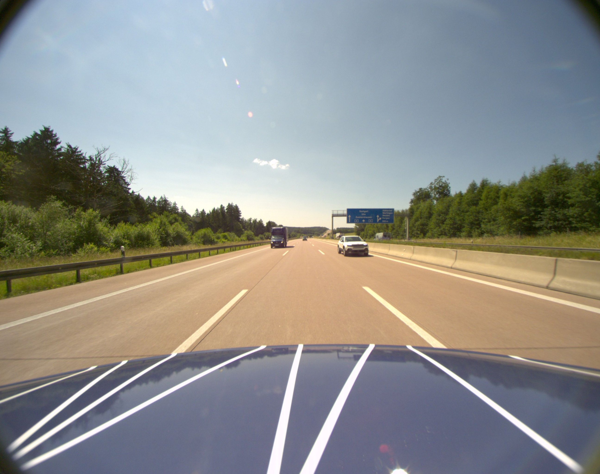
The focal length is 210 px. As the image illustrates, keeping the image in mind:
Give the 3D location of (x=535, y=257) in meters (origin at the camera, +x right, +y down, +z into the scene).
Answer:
(7.47, 0.58, 6.71)

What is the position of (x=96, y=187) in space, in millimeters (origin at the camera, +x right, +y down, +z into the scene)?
(-41140, -10392, 42387)

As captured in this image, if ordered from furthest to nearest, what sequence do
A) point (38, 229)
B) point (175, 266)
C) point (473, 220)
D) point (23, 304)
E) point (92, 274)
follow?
1. point (473, 220)
2. point (38, 229)
3. point (175, 266)
4. point (92, 274)
5. point (23, 304)

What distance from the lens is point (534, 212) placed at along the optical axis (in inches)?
1276

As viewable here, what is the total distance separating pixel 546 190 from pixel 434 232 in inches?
1105

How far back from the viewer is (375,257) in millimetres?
15123

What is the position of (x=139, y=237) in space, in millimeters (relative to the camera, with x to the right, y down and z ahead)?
(-23431, -306, 30426)

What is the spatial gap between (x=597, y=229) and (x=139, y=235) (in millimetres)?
58163

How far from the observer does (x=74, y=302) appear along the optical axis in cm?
602

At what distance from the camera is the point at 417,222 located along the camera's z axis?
68170 millimetres

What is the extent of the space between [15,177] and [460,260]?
56905 millimetres

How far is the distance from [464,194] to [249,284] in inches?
2636

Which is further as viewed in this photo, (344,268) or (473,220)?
(473,220)

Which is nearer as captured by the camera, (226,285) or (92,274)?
(226,285)

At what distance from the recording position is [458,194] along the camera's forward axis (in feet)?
186

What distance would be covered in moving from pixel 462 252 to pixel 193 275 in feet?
39.3

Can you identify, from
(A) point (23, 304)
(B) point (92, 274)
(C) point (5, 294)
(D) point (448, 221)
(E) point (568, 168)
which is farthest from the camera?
(D) point (448, 221)

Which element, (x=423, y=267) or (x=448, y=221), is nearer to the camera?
(x=423, y=267)

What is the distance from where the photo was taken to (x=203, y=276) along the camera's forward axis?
9.53 metres

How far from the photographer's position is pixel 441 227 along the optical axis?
180ft

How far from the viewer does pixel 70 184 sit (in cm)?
3962

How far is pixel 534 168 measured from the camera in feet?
131

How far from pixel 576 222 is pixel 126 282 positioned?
45.8m
